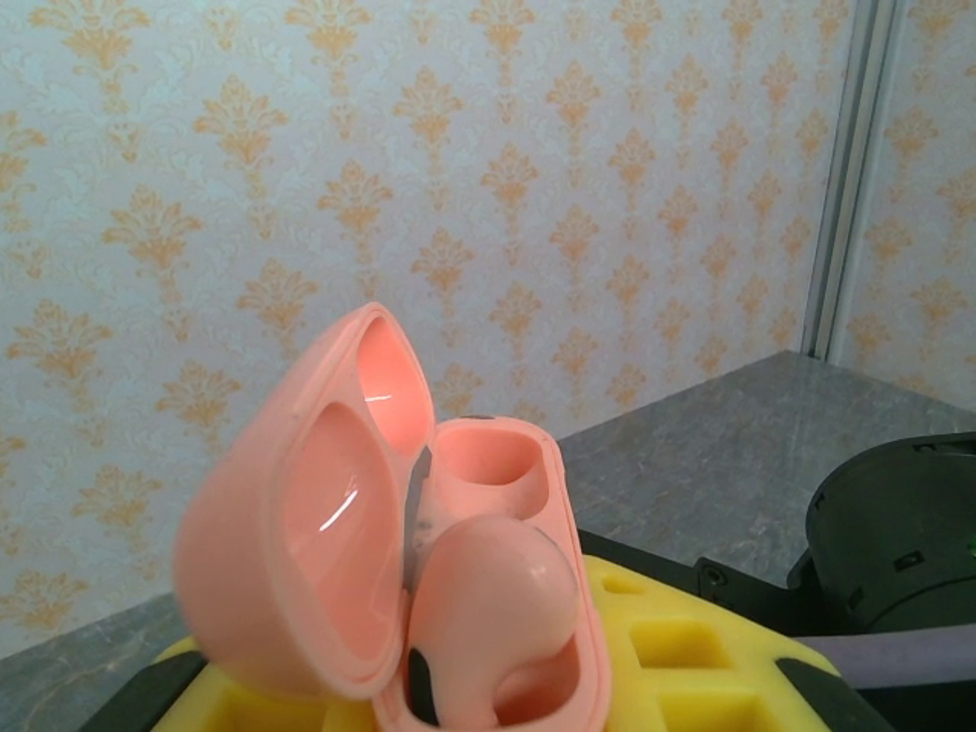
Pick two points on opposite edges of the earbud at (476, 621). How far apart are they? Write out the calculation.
Actual span ≈ 1.6 cm
Opposite edges: (412, 603), (563, 647)
Span in pixels = √((563 - 412)² + (647 - 603)²) = 157 px
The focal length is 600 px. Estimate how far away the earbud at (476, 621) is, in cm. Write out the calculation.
Distance = focal length · actual span / span in pixels = 600 · 1.6 / 157 = 6.1 cm
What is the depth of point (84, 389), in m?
0.410
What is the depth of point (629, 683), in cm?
5.7
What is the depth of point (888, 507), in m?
0.142
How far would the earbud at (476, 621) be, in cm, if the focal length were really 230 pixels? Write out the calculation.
Distance = focal length · actual span / span in pixels = 230 · 1.6 / 157 = 2.3 cm
